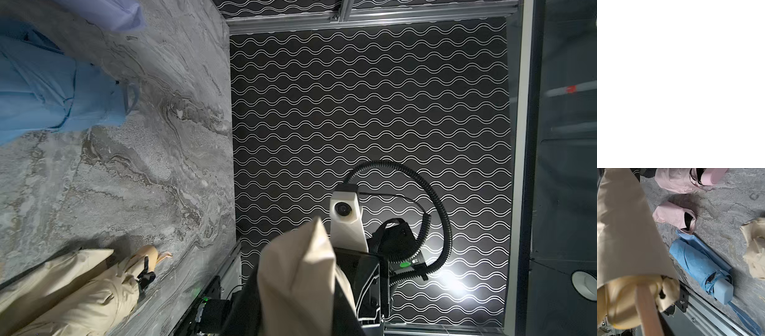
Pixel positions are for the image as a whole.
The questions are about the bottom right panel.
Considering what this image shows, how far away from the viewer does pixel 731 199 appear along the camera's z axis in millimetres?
358

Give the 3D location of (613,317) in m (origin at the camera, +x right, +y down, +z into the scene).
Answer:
(-0.035, 0.033, 0.078)

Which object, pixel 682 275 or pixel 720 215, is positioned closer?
pixel 720 215

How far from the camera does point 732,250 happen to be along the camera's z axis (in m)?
0.380

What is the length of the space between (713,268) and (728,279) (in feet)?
0.120

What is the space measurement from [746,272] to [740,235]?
70 millimetres

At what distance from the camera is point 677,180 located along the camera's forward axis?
0.375m

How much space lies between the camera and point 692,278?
490 millimetres

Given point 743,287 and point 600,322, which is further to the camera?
point 743,287

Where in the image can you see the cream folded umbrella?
(620, 311)

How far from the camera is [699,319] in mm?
489

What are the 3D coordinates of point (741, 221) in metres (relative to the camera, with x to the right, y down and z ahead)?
(0.109, -0.059, 0.353)

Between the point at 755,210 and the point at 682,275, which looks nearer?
the point at 755,210

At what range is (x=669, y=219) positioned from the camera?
45.3 cm

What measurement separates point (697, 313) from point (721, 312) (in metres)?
0.083

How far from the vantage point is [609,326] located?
0.249ft

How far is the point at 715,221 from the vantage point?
1.300ft

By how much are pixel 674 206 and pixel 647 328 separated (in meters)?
0.399
